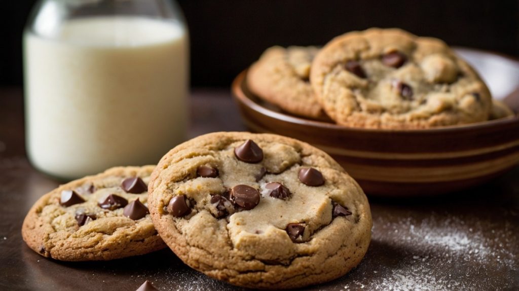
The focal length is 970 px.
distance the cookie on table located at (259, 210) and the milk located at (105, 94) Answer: The cookie on table located at (259, 210) and the milk located at (105, 94) sit about 12.1 cm from each other.
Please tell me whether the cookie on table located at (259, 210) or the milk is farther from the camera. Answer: Between the milk and the cookie on table located at (259, 210), the one that lies farther from the camera is the milk.
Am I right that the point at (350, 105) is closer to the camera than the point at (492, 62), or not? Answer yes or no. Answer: Yes.
